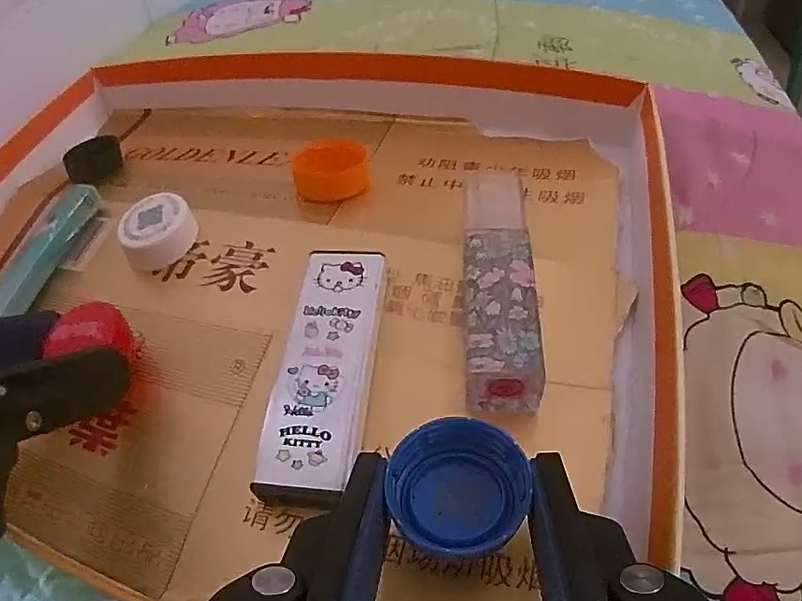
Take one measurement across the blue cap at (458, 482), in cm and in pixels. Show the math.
Physical span ≈ 2.9 cm
Edge pixels: (458, 417), (458, 557)
Span in the image = 557 - 417 = 140 px
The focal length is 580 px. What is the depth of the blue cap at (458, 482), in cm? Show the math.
Depth = focal length × physical span / span in the image = 580 × 2.9 / 140 = 12.0 cm
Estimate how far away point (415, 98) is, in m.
0.25
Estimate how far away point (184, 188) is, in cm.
22.1
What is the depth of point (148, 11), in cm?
41.2
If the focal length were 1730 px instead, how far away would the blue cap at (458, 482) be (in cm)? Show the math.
Depth = focal length × physical span / span in the image = 1730 × 2.9 / 140 = 35.8 cm
